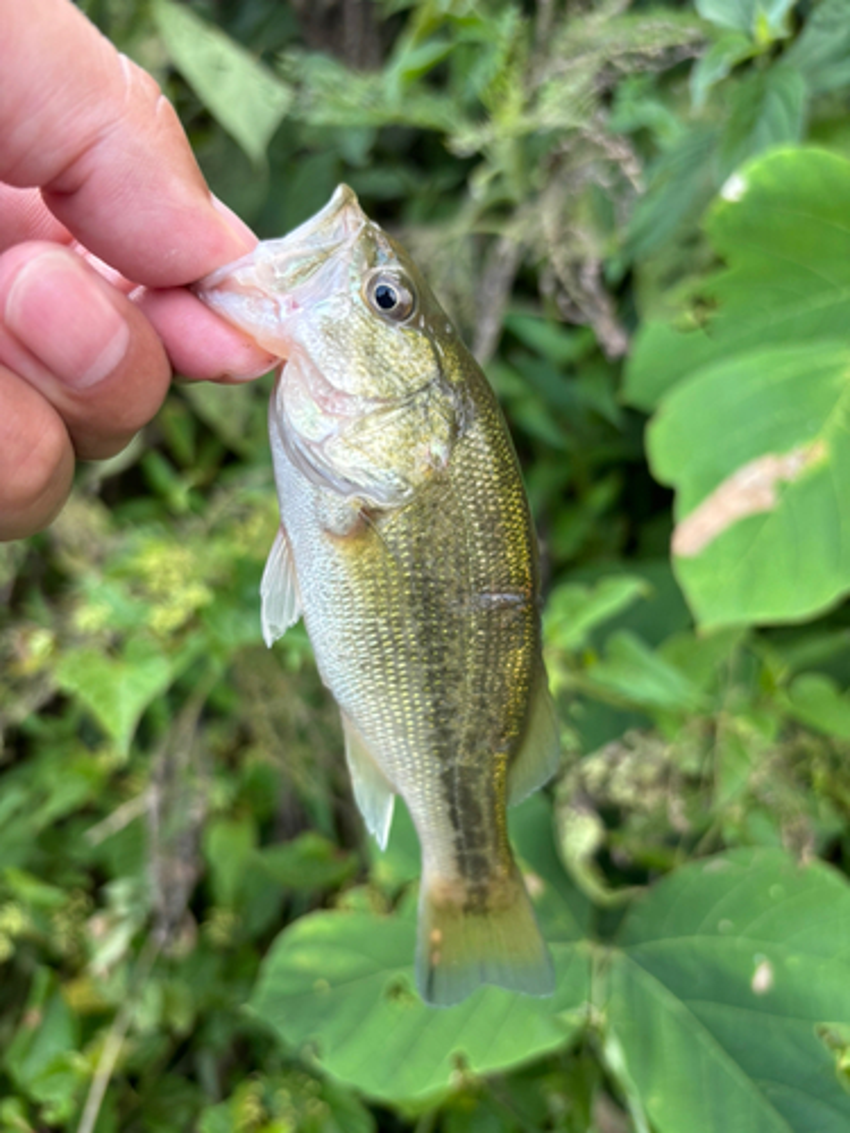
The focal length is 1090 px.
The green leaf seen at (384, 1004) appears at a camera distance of 10.0 inches.
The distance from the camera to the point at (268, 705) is 12.7 inches.
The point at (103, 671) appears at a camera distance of 10.7 inches.
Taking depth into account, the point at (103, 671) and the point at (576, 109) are 7.4 inches apart.
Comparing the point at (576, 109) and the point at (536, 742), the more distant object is the point at (576, 109).
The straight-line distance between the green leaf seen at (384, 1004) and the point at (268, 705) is 3.9 inches.
